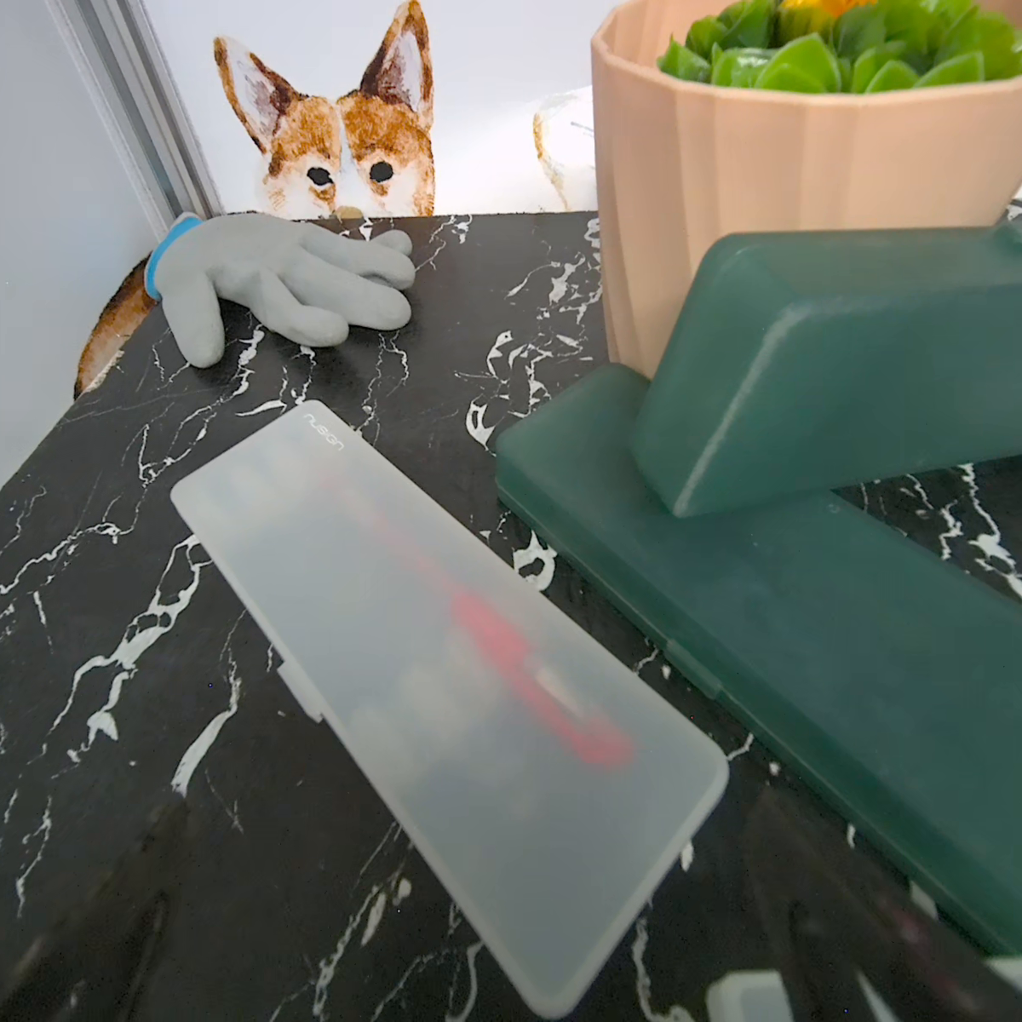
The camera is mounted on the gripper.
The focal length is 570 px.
**open gripper how much for the frosted case located at [446, 692]? Give it in cm.**
~6.8 cm.

**How far is the dark green case located at [916, 710] from me, looking through this camera? Give it in cm.**
~13.8 cm.

**Length of the straight line joining the dark green case located at [916, 710] and the frosted case located at [446, 692]? Give it in cm.**
~11.7 cm.

**For this photo, is the frosted case located at [446, 692] or the grey glove closer to the camera?**
The frosted case.

**What's the real length of the frosted case located at [446, 692], longest dimension? Give it in cm.**
~19.2 cm.

